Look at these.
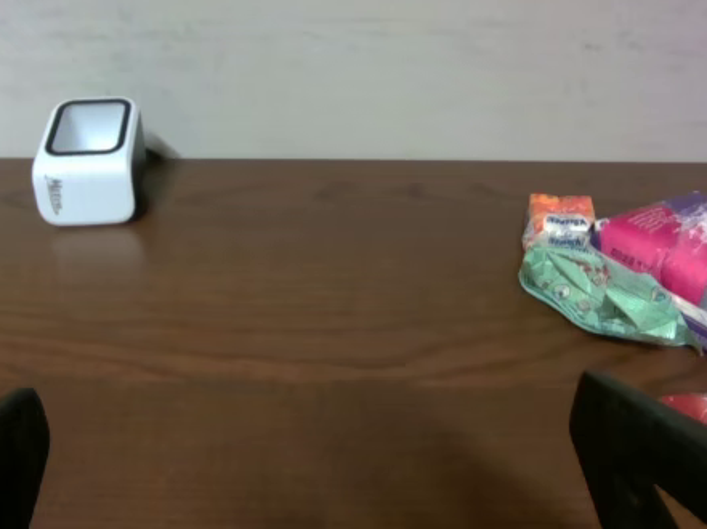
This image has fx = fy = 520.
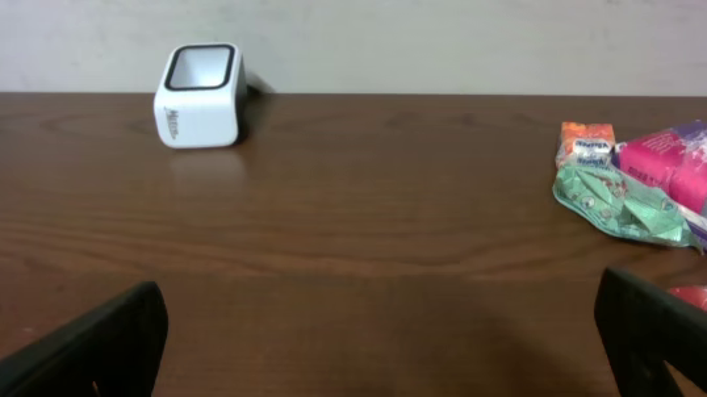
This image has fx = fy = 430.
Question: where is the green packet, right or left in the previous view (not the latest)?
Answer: right

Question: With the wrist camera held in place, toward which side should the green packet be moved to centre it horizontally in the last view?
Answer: left

